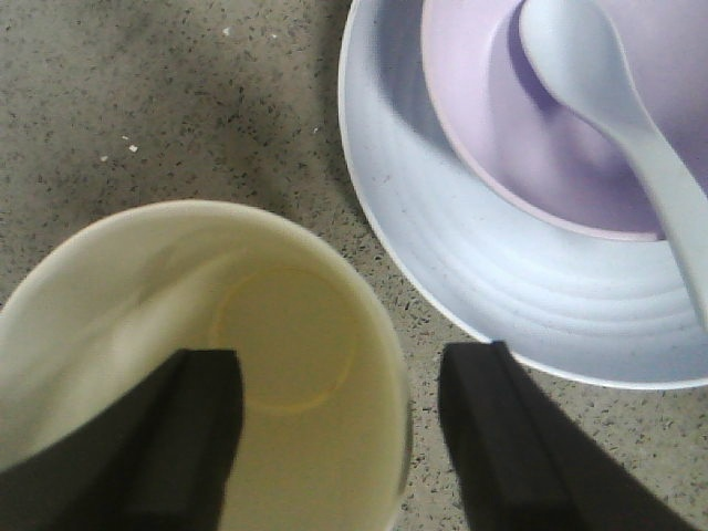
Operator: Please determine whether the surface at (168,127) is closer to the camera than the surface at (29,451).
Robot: No
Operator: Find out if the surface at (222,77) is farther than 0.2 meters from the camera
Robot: Yes
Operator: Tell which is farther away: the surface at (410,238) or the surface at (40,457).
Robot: The surface at (410,238)
